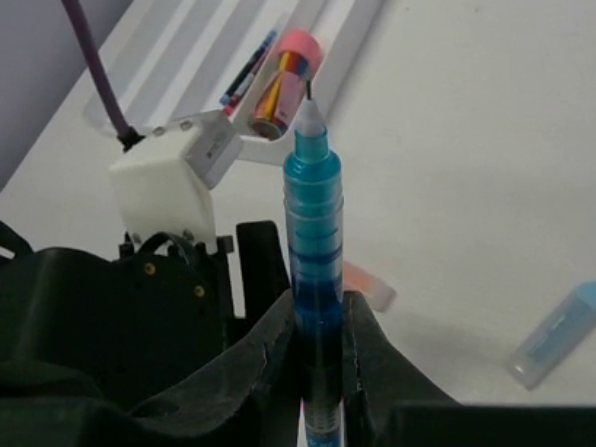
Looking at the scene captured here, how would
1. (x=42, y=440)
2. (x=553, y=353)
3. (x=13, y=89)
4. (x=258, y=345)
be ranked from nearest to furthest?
(x=42, y=440), (x=258, y=345), (x=553, y=353), (x=13, y=89)

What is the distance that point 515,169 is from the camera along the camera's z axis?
18.43 inches

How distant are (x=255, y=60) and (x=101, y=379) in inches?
22.38

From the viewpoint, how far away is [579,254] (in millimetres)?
410

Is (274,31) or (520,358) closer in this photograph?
(520,358)

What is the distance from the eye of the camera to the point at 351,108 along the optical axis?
0.587 m

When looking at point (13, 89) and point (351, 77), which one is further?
point (13, 89)

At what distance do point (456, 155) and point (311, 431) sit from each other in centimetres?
40.2

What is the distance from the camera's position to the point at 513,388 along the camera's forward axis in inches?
15.25

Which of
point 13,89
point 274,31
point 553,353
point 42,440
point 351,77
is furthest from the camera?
point 13,89

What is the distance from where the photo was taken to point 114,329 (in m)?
0.172

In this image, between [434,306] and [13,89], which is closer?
[434,306]

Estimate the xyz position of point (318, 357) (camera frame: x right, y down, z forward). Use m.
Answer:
(0.004, 0.028, 0.120)

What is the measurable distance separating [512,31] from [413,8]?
4.88 inches

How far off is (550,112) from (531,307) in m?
0.180

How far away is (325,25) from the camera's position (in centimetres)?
66.6

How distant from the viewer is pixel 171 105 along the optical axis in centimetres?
72.9

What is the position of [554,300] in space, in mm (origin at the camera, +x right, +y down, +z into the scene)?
(187, 56, 402)

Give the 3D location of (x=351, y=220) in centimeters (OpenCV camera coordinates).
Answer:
(5.0, -0.3, 52.0)

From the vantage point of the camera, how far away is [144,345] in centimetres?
17.9

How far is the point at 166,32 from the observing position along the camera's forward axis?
81.7 centimetres

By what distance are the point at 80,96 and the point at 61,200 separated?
182 mm

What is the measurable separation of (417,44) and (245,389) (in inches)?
22.21
